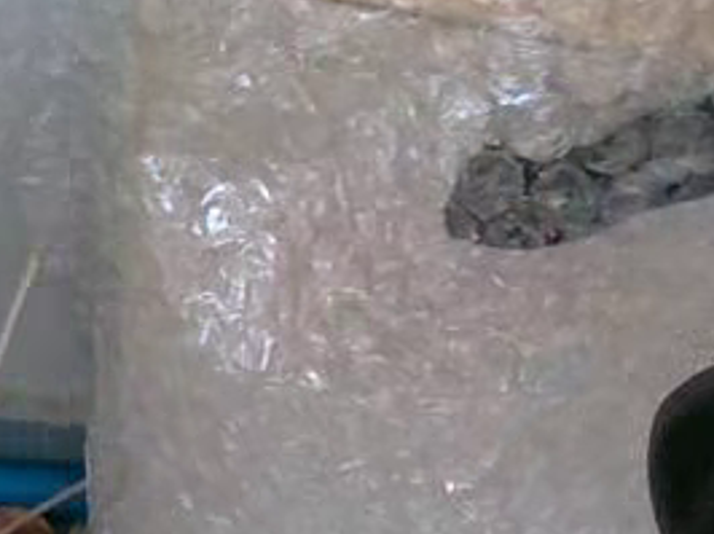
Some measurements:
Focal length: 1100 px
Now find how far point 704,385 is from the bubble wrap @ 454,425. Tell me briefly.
~4 in

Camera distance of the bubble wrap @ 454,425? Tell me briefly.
About 8 in from the camera.

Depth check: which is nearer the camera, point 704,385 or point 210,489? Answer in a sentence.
It's point 704,385.

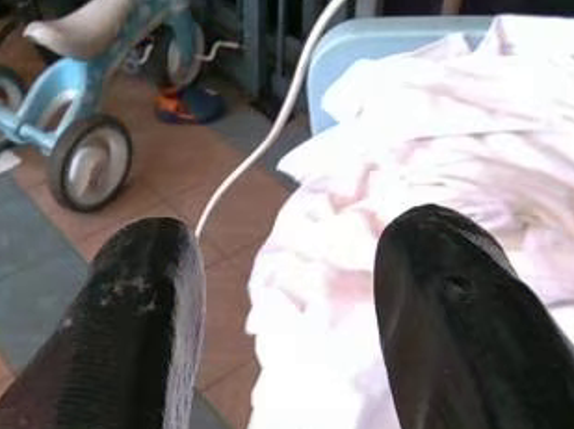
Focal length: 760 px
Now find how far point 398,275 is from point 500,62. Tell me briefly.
~15 in

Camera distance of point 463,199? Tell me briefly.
About 13 in from the camera.

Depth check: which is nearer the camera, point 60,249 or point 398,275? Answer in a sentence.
It's point 398,275.

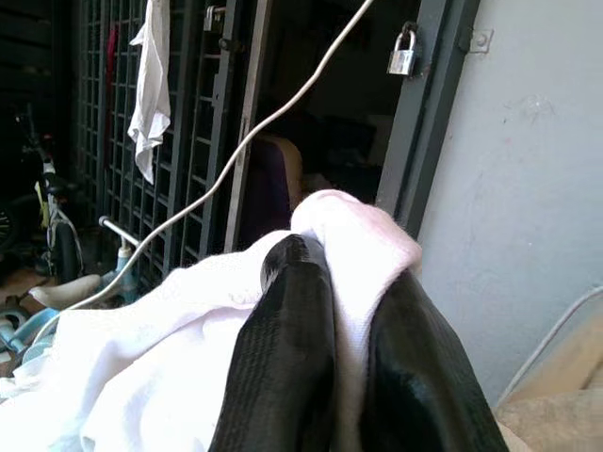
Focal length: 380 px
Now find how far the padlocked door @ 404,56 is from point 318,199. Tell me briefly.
~25 in

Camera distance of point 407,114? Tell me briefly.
About 27 in from the camera.

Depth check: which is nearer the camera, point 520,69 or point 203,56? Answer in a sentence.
It's point 520,69.

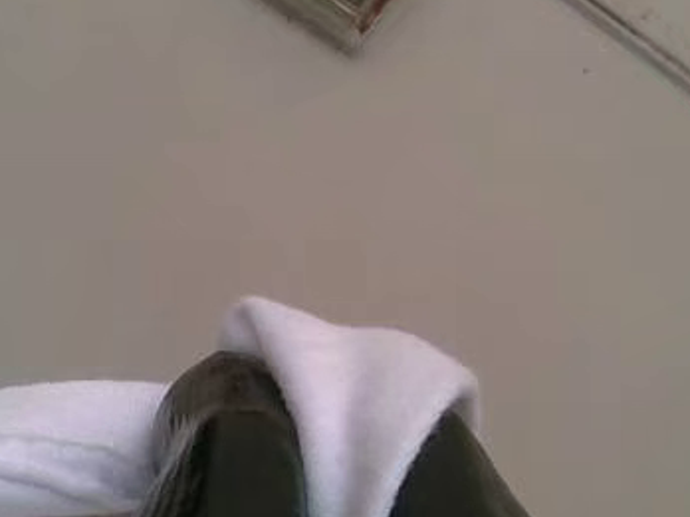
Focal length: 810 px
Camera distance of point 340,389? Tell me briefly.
About 3 in from the camera.

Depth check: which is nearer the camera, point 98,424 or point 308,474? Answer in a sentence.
It's point 308,474.

